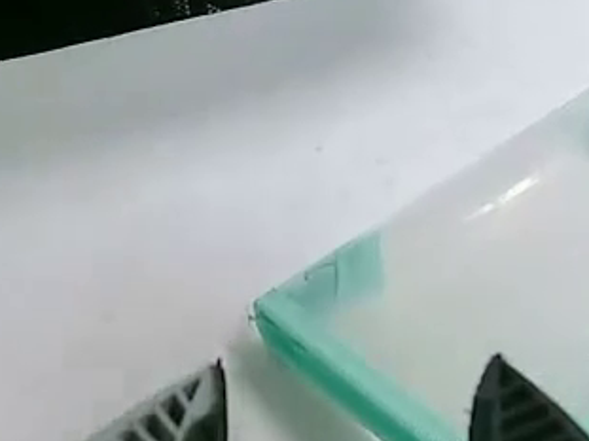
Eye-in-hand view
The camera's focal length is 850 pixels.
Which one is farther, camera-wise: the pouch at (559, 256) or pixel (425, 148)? pixel (425, 148)
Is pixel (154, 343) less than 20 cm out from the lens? Nope
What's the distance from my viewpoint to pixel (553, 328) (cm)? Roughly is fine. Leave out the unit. 33
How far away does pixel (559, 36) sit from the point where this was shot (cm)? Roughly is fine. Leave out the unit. 47
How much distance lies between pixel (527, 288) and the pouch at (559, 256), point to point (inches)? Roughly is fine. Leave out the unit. 1
